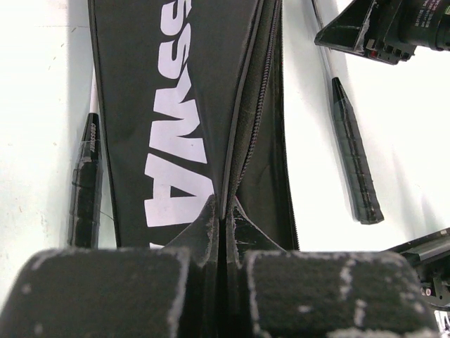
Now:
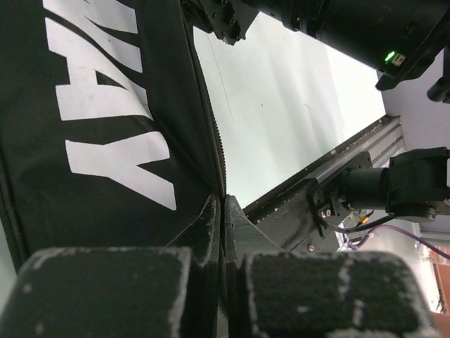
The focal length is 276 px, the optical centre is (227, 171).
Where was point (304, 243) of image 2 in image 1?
hidden
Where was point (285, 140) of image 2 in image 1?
[390, 213]
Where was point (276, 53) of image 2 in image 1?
[393, 137]
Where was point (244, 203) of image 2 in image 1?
hidden
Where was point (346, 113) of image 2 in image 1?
out of view
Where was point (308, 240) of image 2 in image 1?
hidden
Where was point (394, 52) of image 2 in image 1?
moved
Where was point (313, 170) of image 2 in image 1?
[417, 245]
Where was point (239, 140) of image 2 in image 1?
[348, 208]
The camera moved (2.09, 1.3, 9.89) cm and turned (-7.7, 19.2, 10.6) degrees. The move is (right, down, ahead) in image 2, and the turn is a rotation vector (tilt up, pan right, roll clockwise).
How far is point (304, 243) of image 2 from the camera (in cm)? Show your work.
Same point in image 1: hidden, so can't triangulate
Depth: about 36.2 cm
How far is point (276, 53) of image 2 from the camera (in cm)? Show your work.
Same point in image 1: (393, 137)
Lens distortion: small
With the camera's turn undone = (393, 137) rotated by (7.7, -19.2, -10.6) degrees = (277, 86)
Parallax in y = 86 - 53 = 33 px
Pixels from centre = 86 - 171 = -85 px
Depth = (focal length * move down - pixels from centre * move ahead) / parallax = (276 * 1.3 - (-85) * 9.89) / 33 = (358.8 - (-840.65)) / 33 = 1199.45 / 33 = 36.3 cm
